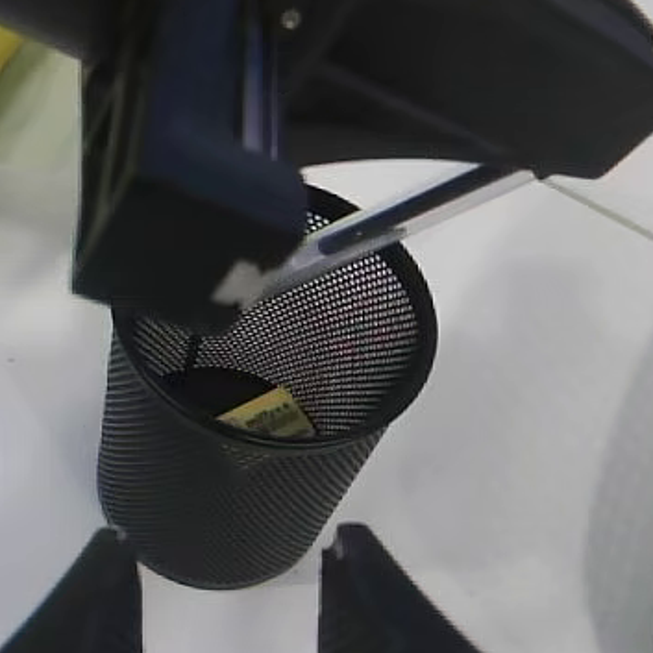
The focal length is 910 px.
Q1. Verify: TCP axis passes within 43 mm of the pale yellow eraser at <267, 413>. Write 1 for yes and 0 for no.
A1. 0

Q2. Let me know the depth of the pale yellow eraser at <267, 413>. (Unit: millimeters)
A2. 307

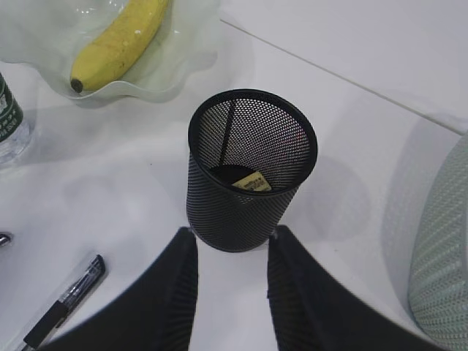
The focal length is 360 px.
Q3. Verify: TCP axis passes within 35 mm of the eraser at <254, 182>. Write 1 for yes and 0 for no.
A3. 0

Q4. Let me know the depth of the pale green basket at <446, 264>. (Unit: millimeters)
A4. 232

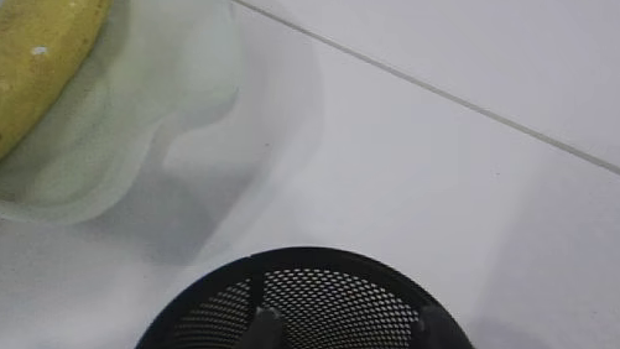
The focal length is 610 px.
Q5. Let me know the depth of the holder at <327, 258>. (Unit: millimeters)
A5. 155

